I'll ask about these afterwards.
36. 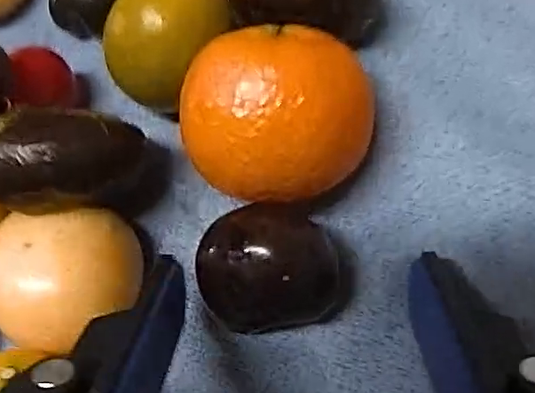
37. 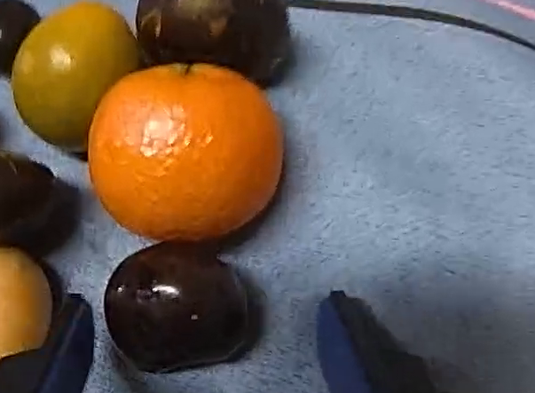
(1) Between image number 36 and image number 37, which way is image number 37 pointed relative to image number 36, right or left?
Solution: right
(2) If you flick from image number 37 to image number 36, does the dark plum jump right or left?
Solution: right
